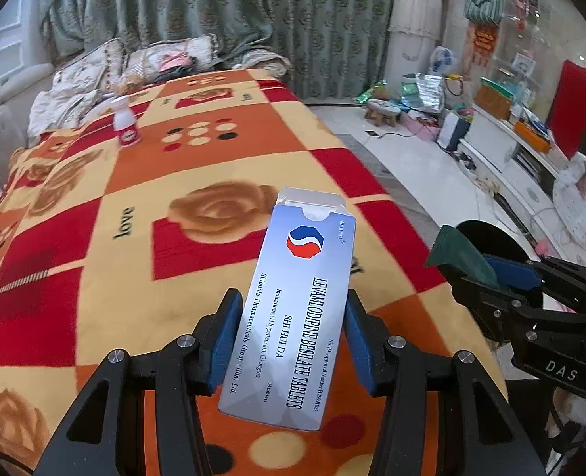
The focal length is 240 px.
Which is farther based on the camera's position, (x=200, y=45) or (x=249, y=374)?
(x=200, y=45)

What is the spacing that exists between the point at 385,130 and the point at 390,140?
191 mm

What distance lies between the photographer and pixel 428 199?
3.599 feet

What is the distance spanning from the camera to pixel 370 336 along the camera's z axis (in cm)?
8.2

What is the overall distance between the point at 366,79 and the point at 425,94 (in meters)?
0.691

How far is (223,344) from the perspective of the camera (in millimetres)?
82

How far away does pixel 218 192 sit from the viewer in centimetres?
29.6

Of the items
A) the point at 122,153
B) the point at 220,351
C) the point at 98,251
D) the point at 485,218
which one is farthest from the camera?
the point at 485,218

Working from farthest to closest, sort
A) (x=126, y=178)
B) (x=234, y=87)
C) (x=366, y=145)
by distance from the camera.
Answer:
(x=366, y=145) → (x=234, y=87) → (x=126, y=178)

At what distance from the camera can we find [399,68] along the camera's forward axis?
165.9 cm

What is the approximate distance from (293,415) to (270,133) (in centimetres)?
41.9

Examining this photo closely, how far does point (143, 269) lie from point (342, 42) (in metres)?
2.304

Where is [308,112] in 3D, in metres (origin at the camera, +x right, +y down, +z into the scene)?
(0.034, -0.276, 0.490)

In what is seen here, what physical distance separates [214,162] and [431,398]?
0.390 m

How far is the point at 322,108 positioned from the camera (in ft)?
6.073

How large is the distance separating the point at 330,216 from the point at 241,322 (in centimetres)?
6.6

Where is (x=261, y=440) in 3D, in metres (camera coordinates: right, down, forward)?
(-0.022, 0.144, 0.128)

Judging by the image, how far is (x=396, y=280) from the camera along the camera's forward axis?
22.3cm

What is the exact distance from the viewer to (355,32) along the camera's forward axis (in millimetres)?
1542

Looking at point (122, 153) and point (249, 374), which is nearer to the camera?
point (249, 374)

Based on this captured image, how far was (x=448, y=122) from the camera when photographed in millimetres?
1438

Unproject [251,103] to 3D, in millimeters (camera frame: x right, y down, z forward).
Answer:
(-99, -326, 523)

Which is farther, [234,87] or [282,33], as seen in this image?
[282,33]
